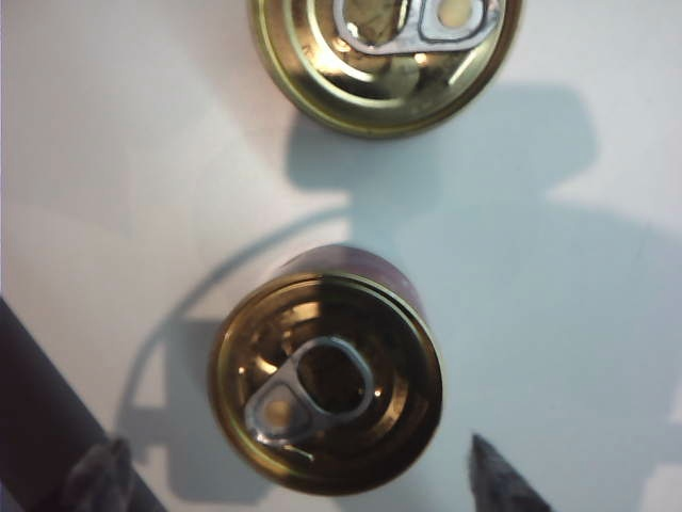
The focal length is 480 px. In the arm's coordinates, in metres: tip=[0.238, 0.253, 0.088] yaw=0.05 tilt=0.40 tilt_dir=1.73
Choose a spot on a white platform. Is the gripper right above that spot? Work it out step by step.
White platform: at (164, 176)
Going straight down, the gripper lands at: (312, 406)
Error right in the image ≈ -0.049 m
Error up in the image ≈ 0.052 m
Image right, in the arm's axes = (cos(yaw), sin(yaw)) = (cos(0.05), sin(0.05)) = (0.999, 0.050)
Image up, in the arm's axes = (-sin(yaw), cos(yaw)) = (-0.050, 0.999)
Move = error right × image right + error up × image up = -0.049 × (0.999, 0.050) + 0.052 × (-0.050, 0.999) = (-0.052, 0.049) m
New position = tip + move = (0.238, 0.253) + (-0.052, 0.049) = (0.186, 0.302) m
Distance to move = √((-0.052)² + 0.049²) = 0.071 m
Lined up (within 0.02 m)? 0.071 ≥ 0.02, so no
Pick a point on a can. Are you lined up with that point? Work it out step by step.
Can: at (325, 383)
Going straight down, the gripper lands at: (312, 406)
Error right in the image ≈ 0.003 m
Error up in the image ≈ 0.005 m
Image right, in the arm's axes = (cos(yaw), sin(yaw)) = (cos(0.05), sin(0.05)) = (0.999, 0.050)
Image up, in the arm's axes = (-sin(yaw), cos(yaw)) = (-0.050, 0.999)
Move = error right × image right + error up × image up = 0.003 × (0.999, 0.050) + 0.005 × (-0.050, 0.999) = (0.003, 0.005) m
New position = tip + move = (0.238, 0.253) + (0.003, 0.005) = (0.241, 0.258) m
Distance to move = √(0.003² + 0.005²) = 0.006 m
Lined up (within 0.02 m)? 0.006 < 0.02, so yes
